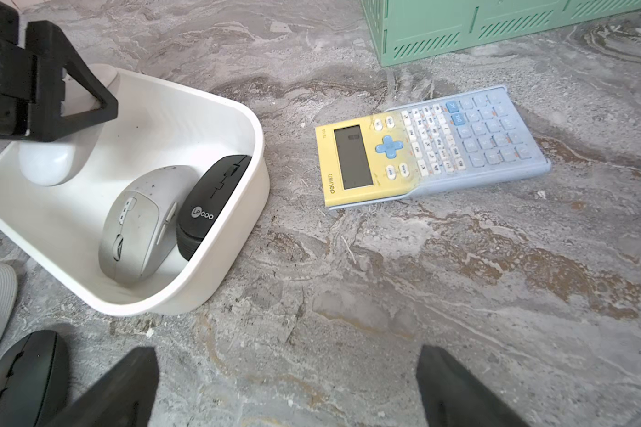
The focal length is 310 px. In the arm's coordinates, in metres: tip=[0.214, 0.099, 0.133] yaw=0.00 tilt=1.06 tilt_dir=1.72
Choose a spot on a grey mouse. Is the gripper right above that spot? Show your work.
Grey mouse: at (137, 244)
Spot straight below the gripper: (339, 383)
Offset right in the image ≈ -0.150 m
Offset up in the image ≈ 0.087 m
Image right, in the arm's axes = (cos(yaw), sin(yaw)) = (cos(0.00), sin(0.00)) = (1.000, 0.000)
Image up, in the arm's axes = (-sin(yaw), cos(yaw)) = (0.000, 1.000)
Move = offset right × image right + offset up × image up = -0.150 × (1.000, 0.000) + 0.087 × (0.000, 1.000) = (-0.150, 0.087) m
Goal = tip + move = (0.214, 0.099) + (-0.150, 0.087) = (0.064, 0.186) m
Distance to move = √((-0.150)² + 0.087²) = 0.173 m
Lined up (within 0.02 m)? 0.173 ≥ 0.02, so no
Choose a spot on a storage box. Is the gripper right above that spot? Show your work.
Storage box: at (177, 124)
Spot straight below the gripper: (339, 383)
Offset right in the image ≈ -0.149 m
Offset up in the image ≈ 0.214 m
Image right, in the arm's axes = (cos(yaw), sin(yaw)) = (cos(0.00), sin(0.00)) = (1.000, 0.000)
Image up, in the arm's axes = (-sin(yaw), cos(yaw)) = (0.000, 1.000)
Move = offset right × image right + offset up × image up = -0.149 × (1.000, 0.000) + 0.214 × (0.000, 1.000) = (-0.149, 0.214) m
Goal = tip + move = (0.214, 0.099) + (-0.149, 0.214) = (0.065, 0.313) m
Distance to move = √((-0.149)² + 0.214²) = 0.261 m
Lined up (within 0.02 m)? 0.261 ≥ 0.02, so no
